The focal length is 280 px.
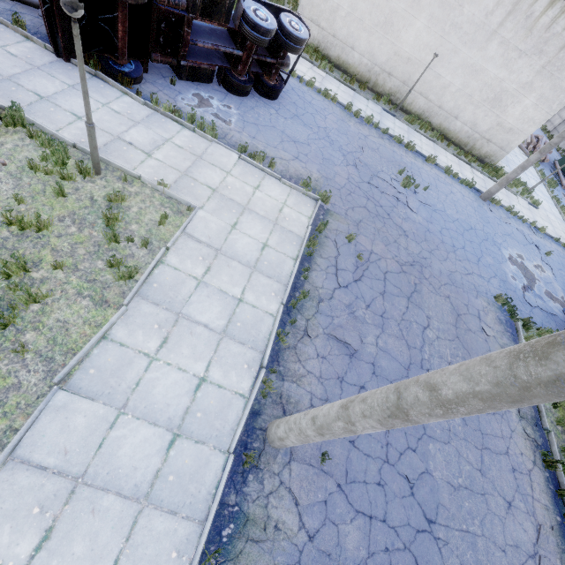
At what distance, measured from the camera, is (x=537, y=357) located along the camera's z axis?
176 centimetres

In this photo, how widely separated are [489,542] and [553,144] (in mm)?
16721

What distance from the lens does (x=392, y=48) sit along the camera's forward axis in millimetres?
16812

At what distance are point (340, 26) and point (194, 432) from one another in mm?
21862

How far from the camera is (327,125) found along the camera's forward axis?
44.1ft

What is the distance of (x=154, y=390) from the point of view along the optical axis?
202 inches

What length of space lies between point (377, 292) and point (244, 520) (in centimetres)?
656

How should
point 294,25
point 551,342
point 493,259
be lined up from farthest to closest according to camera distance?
point 493,259, point 294,25, point 551,342

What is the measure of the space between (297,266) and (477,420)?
6.47 metres

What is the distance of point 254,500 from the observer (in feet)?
16.0

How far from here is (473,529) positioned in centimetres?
612

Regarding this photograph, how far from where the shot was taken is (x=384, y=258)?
388 inches

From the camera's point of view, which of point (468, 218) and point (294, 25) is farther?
point (468, 218)

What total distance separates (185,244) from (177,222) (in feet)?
2.33

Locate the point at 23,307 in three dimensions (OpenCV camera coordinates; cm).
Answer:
(-444, 43, 484)

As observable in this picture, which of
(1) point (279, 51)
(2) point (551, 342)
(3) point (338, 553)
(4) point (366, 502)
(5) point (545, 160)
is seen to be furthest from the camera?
(5) point (545, 160)

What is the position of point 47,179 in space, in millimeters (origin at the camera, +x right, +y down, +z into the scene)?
(-5342, -2335, 6414)

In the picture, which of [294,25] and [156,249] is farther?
[294,25]

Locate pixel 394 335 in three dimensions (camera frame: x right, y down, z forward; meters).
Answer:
(3.22, 1.52, 8.16)

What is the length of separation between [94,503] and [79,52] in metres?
7.33

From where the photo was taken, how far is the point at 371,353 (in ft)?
24.6

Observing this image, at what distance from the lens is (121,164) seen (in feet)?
23.9

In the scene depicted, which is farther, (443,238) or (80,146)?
(443,238)
